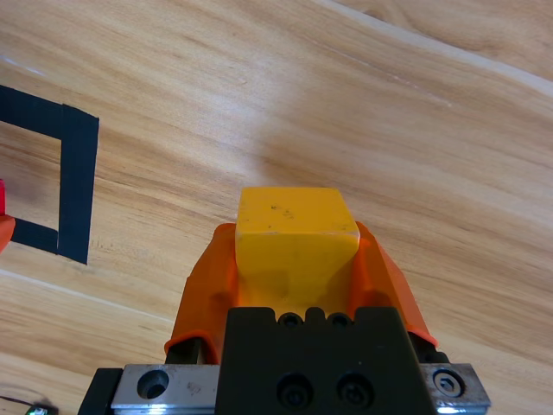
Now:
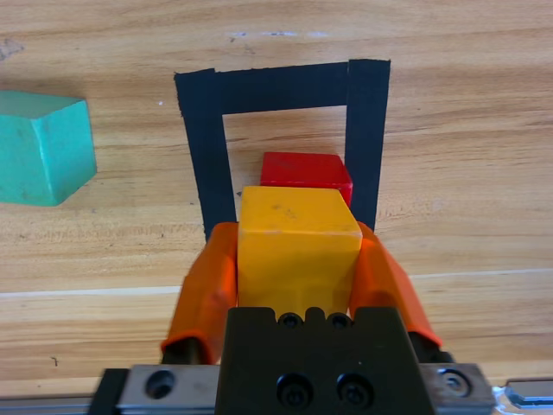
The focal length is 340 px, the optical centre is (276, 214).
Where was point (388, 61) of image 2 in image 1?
[97, 118]
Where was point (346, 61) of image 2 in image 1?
[60, 104]
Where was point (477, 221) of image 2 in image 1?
[177, 279]
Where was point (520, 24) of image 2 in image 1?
[205, 133]
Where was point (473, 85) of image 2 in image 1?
[168, 165]
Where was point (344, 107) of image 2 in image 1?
[59, 141]
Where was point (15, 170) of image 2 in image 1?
out of view
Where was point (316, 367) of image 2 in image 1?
on the gripper
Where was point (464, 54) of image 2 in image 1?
[161, 138]
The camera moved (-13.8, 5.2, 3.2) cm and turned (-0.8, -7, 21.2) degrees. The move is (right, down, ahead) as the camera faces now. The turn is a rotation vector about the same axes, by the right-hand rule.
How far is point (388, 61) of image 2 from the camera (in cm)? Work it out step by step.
Match in image 1: (97, 118)
Lens distortion: small
Without the rotation = (97, 118) rotated by (0.8, 7, -21.2) degrees = (124, 179)
Shift in x = 124 - 388 = -264 px
Pixels from centre = 124 - 276 = -152 px
Depth = (focal length * move right - pixels from centre * move ahead) / shift = (340 * (-13.8) - (-152) * 3.2) / (-264) = (-4692 - (-486.4)) / (-264) = -4205.6 / (-264) = 15.9 cm
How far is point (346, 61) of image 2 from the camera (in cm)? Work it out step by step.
Match in image 1: (60, 104)
Lens distortion: small
Without the rotation = (60, 104) rotated by (0.8, 7, -21.2) degrees = (90, 179)
Shift in x = 90 - 346 = -256 px
Pixels from centre = 90 - 276 = -186 px
Depth = (focal length * move right - pixels from centre * move ahead) / shift = (340 * (-13.8) - (-186) * 3.2) / (-256) = (-4692 - (-595.2)) / (-256) = -4096.8 / (-256) = 16.0 cm
